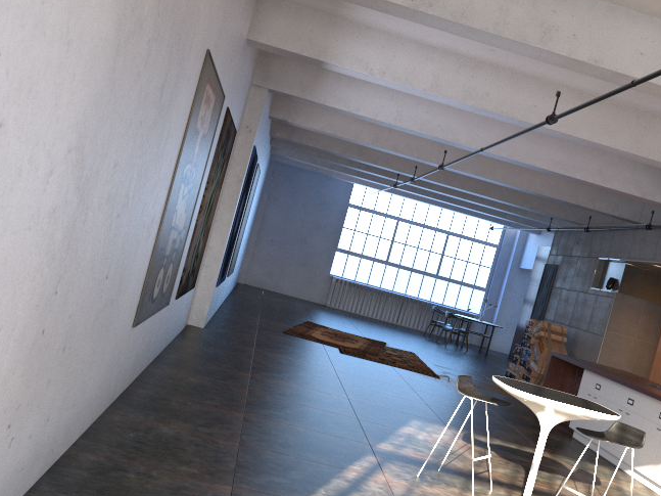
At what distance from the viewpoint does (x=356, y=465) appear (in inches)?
266

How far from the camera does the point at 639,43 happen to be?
710cm

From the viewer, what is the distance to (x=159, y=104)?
5.26 metres

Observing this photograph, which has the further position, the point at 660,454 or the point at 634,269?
the point at 634,269

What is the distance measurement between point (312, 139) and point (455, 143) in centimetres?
596

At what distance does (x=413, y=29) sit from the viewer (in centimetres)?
948

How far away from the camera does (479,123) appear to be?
42.3 ft

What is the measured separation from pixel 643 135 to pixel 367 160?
29.2ft

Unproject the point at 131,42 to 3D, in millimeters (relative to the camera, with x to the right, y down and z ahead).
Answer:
(-871, -898, 4038)

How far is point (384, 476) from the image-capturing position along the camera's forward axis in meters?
6.67

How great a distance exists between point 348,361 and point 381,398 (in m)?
2.89

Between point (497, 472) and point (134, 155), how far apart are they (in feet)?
15.2

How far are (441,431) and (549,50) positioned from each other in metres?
4.19

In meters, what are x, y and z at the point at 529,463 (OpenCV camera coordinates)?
(1.97, 2.13, 8.78)

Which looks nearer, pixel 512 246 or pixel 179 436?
pixel 179 436

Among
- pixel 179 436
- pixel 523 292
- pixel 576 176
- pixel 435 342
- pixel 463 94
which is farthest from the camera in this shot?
pixel 523 292

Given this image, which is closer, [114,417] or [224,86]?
[114,417]

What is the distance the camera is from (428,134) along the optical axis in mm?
12848

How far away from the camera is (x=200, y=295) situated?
12.8m

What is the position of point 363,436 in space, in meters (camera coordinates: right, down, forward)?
(0.29, 1.67, 7.97)

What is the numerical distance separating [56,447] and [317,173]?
21230 millimetres

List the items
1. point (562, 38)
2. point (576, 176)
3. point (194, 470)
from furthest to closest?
point (576, 176), point (562, 38), point (194, 470)

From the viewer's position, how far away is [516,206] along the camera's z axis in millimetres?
18907
